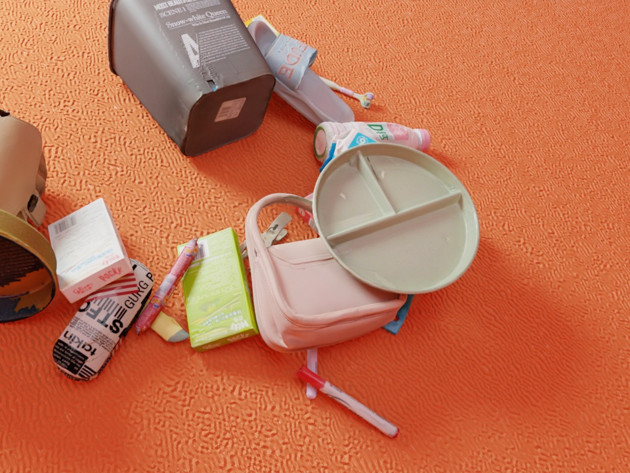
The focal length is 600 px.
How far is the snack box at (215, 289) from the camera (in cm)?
80.3
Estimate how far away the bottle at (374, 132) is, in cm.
100.5
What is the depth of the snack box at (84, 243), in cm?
77.9
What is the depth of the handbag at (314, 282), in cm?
81.1
